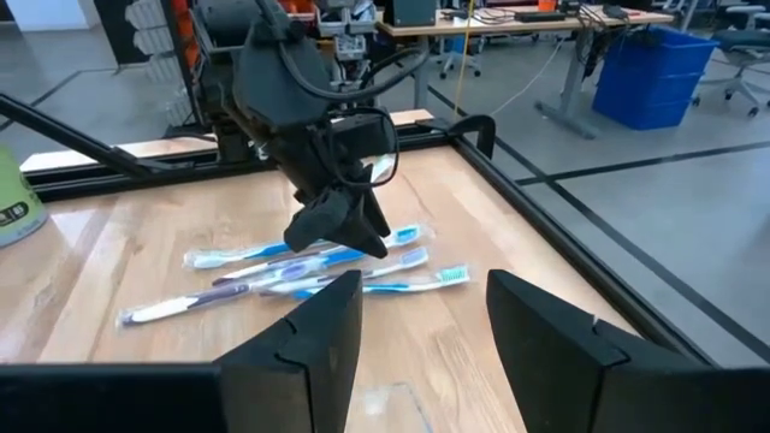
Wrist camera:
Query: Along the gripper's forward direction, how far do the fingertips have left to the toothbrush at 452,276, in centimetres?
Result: 27.3 cm
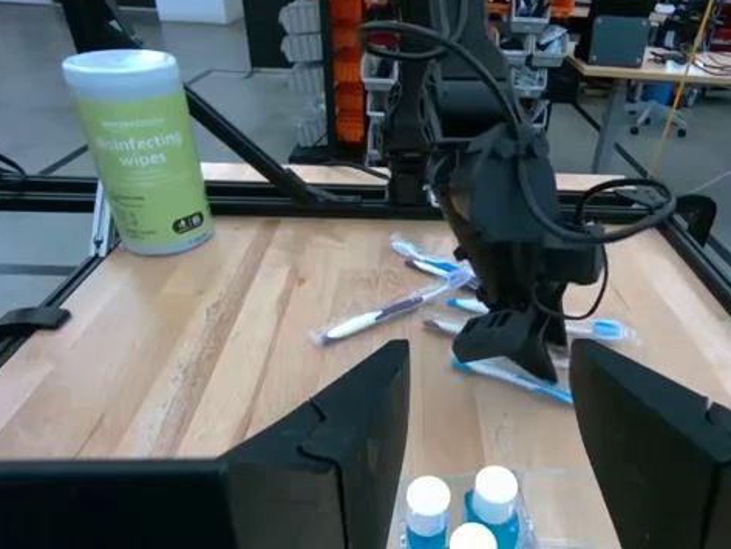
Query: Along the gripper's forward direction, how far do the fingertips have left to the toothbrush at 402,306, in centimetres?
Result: 38.4 cm
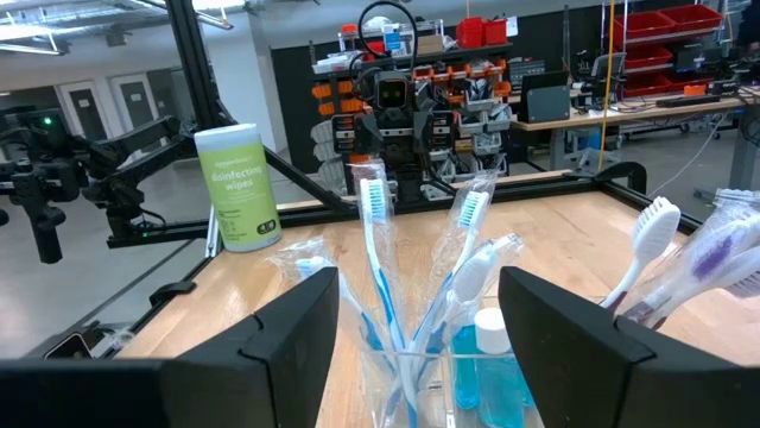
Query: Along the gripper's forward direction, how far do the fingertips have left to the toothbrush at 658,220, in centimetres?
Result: 7.0 cm
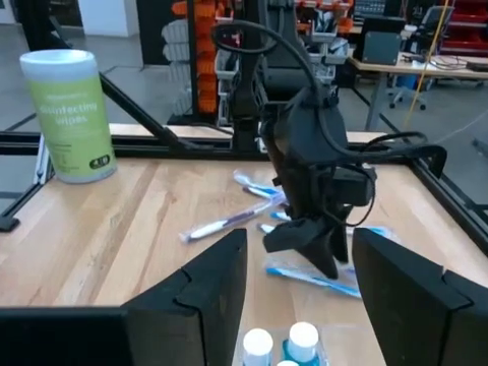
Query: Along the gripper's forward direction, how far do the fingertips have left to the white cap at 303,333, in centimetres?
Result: 10.2 cm
